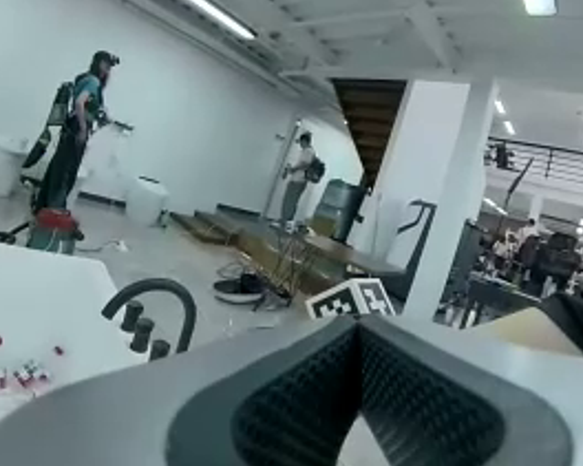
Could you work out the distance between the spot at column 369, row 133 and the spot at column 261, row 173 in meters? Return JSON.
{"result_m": 2.12}
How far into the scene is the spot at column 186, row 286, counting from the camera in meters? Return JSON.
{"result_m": 2.96}
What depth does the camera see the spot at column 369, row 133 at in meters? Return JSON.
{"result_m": 4.64}
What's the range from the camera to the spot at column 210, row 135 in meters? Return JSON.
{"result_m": 5.02}
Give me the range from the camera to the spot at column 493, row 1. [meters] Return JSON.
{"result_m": 1.81}
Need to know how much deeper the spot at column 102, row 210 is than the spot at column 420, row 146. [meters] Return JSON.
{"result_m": 0.63}
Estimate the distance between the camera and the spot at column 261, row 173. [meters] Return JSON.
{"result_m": 5.87}
